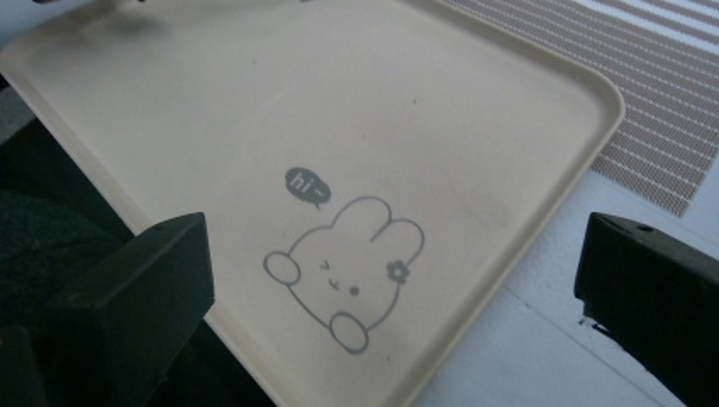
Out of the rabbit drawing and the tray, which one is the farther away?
Farther: the tray
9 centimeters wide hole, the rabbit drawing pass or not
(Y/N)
Y.
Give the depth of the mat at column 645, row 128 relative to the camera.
I'd estimate 23.0 centimeters.
